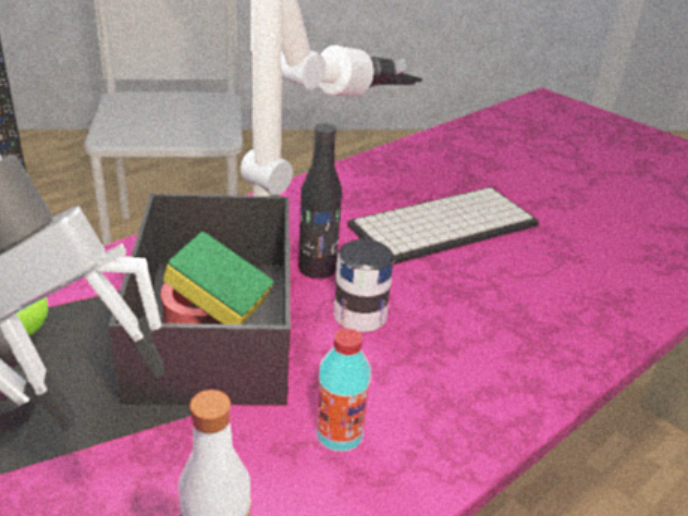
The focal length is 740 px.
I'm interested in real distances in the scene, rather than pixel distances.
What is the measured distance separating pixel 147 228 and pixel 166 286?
0.284 feet

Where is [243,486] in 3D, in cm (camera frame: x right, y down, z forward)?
(-8.3, 18.9, 60.4)

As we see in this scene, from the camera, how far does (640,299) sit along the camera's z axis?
112.0 cm

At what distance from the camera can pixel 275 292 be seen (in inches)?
42.01

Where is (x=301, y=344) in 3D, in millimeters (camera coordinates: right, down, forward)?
(-57, 115, 980)

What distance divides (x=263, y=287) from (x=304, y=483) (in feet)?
0.777

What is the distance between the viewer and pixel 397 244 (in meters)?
1.171

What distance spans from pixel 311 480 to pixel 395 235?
50.1cm

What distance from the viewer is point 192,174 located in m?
2.881

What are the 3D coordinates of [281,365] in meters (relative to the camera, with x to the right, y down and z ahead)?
(-0.072, 0.124, 0.848)

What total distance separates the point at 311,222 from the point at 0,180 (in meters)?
0.608

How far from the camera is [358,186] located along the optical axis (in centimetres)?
135.9

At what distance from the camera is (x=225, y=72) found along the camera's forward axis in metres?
2.338

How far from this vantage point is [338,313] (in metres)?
1.009

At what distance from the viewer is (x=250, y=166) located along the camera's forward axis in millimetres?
1079

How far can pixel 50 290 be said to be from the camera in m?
0.498
